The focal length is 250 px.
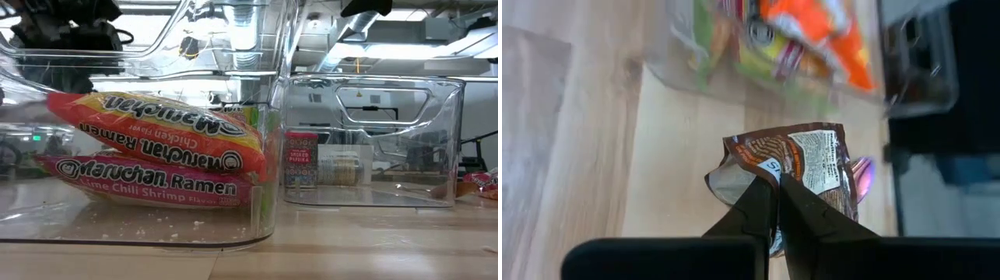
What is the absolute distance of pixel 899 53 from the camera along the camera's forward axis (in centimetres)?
35.7

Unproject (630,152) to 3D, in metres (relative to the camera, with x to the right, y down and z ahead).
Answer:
(-0.083, 0.007, 0.169)

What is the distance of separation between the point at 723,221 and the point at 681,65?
6.46 inches

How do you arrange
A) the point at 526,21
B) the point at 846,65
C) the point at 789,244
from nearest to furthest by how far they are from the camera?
the point at 789,244 → the point at 526,21 → the point at 846,65

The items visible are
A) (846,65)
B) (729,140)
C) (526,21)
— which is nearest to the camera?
(729,140)

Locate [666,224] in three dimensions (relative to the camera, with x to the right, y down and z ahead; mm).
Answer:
(-60, 57, 175)

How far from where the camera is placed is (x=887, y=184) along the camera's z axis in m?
0.324

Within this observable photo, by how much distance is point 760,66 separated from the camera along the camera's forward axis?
0.628ft

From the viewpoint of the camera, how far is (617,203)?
6.33 inches

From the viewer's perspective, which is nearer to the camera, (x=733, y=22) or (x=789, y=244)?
(x=789, y=244)

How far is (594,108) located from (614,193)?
56 mm

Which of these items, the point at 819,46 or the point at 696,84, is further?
the point at 696,84

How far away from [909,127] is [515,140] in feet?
1.418

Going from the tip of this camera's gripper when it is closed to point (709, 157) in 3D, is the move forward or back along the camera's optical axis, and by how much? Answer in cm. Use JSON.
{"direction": "forward", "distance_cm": 9.0}

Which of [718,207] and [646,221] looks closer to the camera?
[646,221]

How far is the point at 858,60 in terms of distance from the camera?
19.8 centimetres

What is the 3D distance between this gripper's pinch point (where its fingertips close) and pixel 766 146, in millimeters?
19

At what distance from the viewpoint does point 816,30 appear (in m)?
0.173

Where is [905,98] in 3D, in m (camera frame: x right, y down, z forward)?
(0.210, -0.061, 0.344)

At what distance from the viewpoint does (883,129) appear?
33.9 cm

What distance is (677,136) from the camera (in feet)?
0.620

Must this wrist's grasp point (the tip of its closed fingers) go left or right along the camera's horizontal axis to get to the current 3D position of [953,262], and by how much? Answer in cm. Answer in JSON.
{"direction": "right", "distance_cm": 1.9}

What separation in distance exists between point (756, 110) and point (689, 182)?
88 millimetres

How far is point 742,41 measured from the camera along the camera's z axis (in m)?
0.184

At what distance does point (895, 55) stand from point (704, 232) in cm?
35.5

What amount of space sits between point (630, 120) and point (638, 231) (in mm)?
74

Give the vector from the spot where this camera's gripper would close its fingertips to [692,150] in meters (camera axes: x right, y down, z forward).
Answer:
(-0.056, -0.013, 0.084)
